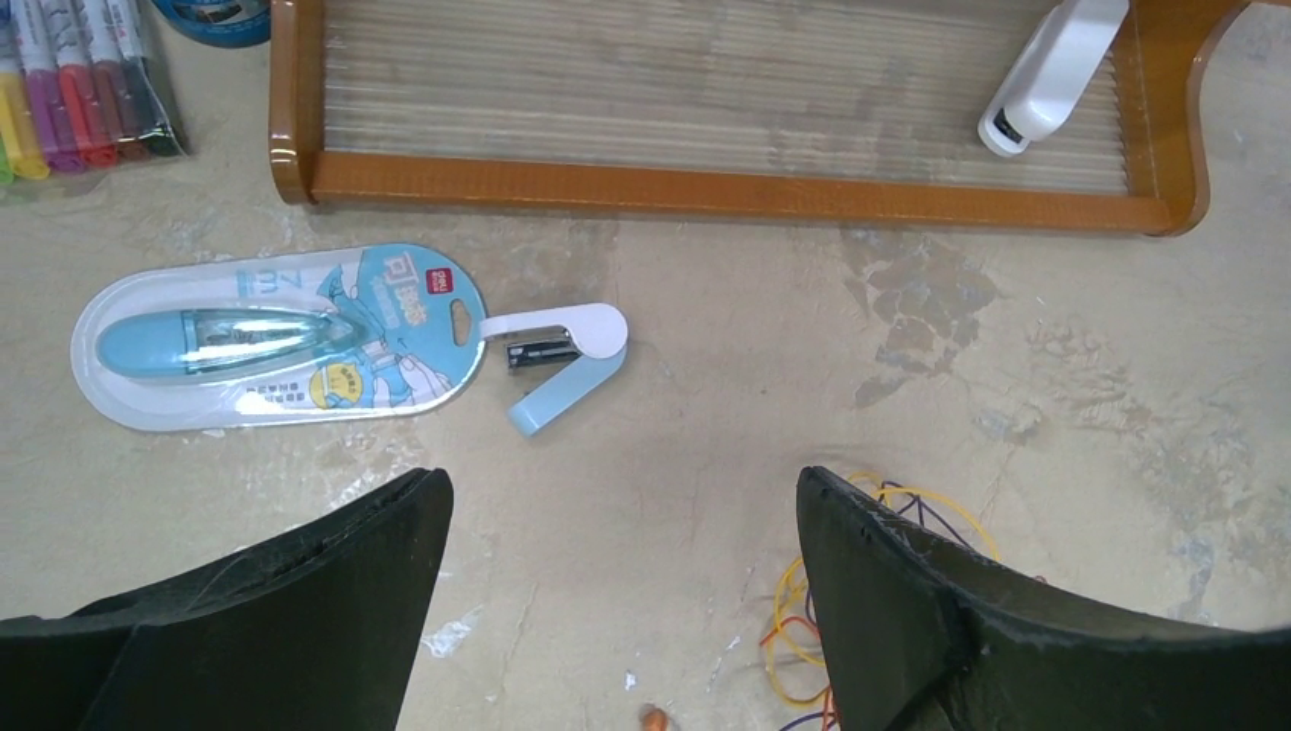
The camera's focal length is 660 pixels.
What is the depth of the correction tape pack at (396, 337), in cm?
27.9
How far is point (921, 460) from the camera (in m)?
0.359
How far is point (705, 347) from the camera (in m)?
0.338
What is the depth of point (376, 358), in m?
0.299
